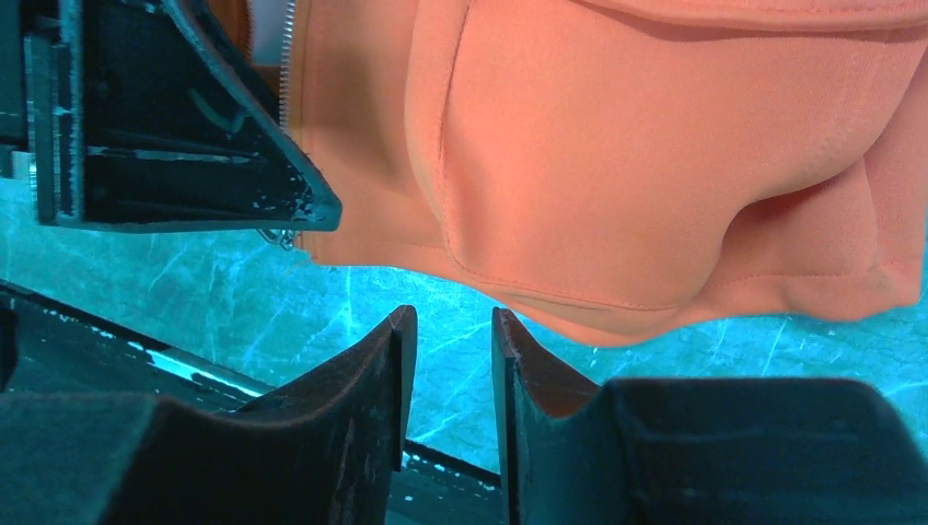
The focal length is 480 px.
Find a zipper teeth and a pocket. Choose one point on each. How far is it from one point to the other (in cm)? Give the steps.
Zipper teeth: at (285, 51), depth: about 19.2 cm
Pocket: at (616, 117), depth: about 16.2 cm
Gap across the image: about 13.1 cm
Depth gap = 19.2 - 16.2 = 3.0 cm
Straight-line distance = sqrt(gap across the image^2 + depth gap^2) = sqrt(13.1^2 + 3.0^2) = 13.4 cm
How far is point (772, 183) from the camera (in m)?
0.158
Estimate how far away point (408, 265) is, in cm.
23.3
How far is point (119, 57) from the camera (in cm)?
12.7
